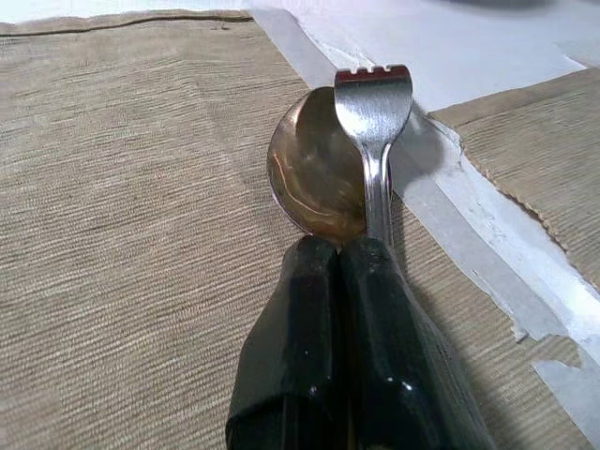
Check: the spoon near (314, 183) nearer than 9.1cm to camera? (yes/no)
No.
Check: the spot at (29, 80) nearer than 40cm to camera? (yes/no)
Yes.
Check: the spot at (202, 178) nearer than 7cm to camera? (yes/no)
No.
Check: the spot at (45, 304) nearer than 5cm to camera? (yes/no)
No.
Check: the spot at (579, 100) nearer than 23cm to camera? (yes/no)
Yes.
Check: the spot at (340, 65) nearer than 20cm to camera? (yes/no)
Yes.
